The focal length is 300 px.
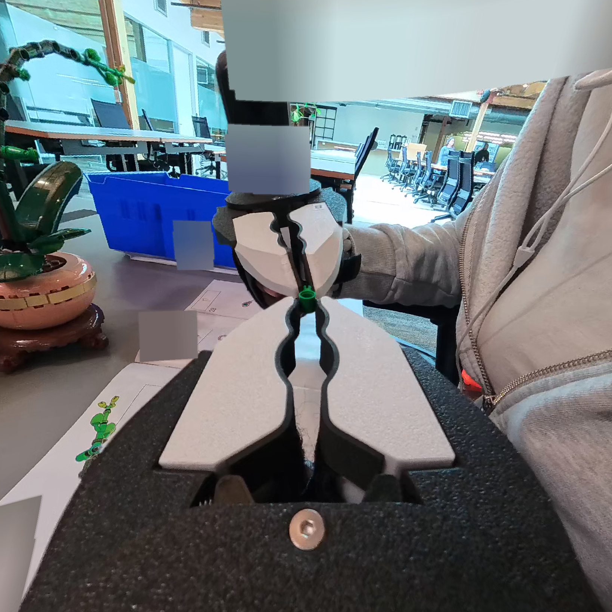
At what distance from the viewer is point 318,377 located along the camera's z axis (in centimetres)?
26.2

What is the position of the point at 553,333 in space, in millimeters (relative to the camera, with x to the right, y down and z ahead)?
(145, 16, 175)

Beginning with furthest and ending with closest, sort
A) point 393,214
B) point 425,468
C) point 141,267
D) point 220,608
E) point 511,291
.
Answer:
point 393,214 → point 141,267 → point 511,291 → point 425,468 → point 220,608

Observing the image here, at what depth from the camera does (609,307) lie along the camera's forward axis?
0.15 metres

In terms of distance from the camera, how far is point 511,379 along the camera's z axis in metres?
0.20

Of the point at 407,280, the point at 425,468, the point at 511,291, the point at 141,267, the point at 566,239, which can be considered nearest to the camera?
the point at 425,468

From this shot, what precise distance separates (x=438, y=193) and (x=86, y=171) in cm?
467.8

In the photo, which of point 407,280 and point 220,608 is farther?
point 407,280

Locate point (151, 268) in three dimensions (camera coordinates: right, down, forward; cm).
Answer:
(-22.2, -5.3, 43.3)

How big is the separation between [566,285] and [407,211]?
4.68m

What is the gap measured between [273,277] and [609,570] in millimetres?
186

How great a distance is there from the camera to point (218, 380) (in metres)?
0.08

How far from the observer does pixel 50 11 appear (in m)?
3.77

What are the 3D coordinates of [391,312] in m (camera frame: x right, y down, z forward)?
(0.553, 0.044, 1.952)

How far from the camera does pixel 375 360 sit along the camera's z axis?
0.09 meters

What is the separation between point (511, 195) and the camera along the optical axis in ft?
0.77

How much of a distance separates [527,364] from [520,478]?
158 mm

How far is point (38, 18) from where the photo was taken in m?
3.73

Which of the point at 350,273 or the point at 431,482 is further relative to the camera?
the point at 350,273

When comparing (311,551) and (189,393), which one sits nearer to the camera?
(311,551)

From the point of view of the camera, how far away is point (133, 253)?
454 millimetres

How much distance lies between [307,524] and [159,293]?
1.220 feet

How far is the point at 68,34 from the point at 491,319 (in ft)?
19.31
